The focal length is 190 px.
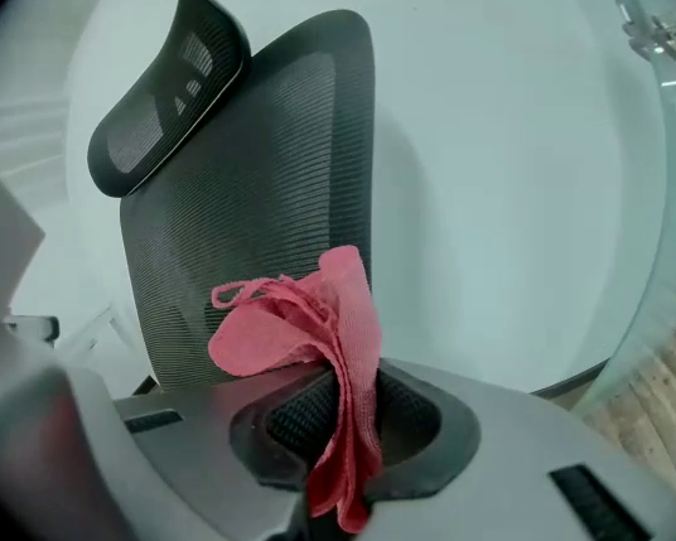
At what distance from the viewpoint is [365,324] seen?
0.304 ft

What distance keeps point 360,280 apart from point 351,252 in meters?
0.016

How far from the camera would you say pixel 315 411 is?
76 millimetres

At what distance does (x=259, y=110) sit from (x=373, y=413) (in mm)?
268

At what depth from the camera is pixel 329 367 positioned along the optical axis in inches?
3.51

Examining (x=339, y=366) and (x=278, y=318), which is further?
(x=278, y=318)

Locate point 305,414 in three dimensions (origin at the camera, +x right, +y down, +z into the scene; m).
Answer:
(-0.015, 0.060, 0.070)

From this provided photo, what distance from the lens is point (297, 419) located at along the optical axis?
0.066 metres

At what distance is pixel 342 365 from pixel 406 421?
4.0cm

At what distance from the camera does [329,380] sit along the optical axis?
8.4 cm

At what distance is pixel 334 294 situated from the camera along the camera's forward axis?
9.7 centimetres

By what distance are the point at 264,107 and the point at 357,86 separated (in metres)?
0.103

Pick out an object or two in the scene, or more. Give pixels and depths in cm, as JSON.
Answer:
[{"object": "cloth", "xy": [344, 430], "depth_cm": 8.7}]

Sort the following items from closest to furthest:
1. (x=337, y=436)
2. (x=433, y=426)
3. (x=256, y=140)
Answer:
(x=433, y=426) < (x=337, y=436) < (x=256, y=140)

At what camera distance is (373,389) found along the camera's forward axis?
0.285 feet

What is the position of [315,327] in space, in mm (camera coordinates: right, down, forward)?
(-12, 31, 103)

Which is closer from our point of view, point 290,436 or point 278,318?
point 290,436

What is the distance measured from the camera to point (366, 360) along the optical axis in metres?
0.087
